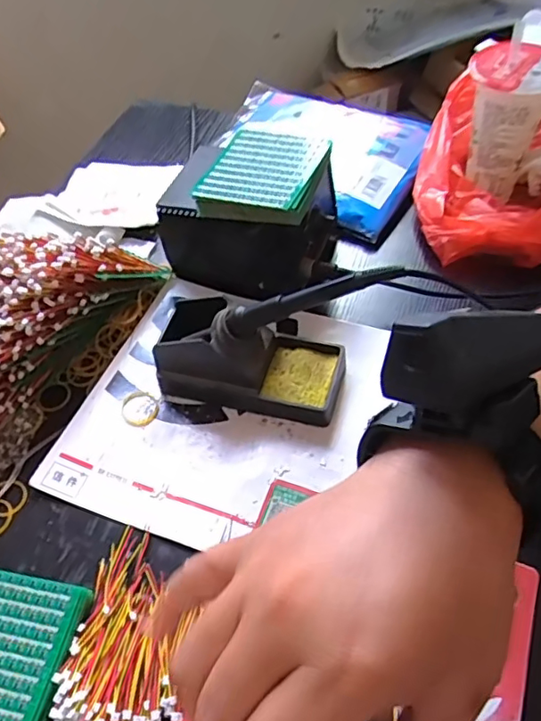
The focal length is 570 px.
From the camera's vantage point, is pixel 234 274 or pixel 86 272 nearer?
pixel 86 272

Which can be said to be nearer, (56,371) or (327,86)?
(56,371)

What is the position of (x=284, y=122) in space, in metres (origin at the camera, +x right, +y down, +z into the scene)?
(0.018, -0.284, 0.691)

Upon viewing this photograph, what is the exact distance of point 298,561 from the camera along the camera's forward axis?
0.184m

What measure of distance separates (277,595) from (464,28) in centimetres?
114.5

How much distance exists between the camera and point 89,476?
457 mm

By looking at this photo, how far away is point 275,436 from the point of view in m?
0.467

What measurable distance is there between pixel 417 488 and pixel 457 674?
60mm

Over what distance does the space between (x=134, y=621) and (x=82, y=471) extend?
13.4cm

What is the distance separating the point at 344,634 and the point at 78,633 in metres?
0.271

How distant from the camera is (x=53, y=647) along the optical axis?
363 millimetres

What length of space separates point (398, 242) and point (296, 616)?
49.5 centimetres

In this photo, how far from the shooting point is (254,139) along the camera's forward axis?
0.528 metres

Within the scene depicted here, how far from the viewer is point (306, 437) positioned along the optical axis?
46.5 centimetres

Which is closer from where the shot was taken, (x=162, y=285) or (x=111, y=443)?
(x=111, y=443)

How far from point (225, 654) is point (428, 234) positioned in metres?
0.477

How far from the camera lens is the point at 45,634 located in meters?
0.367

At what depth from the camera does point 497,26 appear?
3.520 ft

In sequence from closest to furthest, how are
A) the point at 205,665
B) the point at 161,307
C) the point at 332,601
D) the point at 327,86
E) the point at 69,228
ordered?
the point at 332,601 < the point at 205,665 < the point at 161,307 < the point at 69,228 < the point at 327,86

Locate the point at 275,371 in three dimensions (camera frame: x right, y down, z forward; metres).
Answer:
(0.005, 0.009, 0.486)

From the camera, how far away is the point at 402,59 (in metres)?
1.052

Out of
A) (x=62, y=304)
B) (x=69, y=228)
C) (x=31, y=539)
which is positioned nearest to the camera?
(x=31, y=539)

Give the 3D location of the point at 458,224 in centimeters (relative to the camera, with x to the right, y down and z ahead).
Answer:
(18.1, -13.1, 54.8)
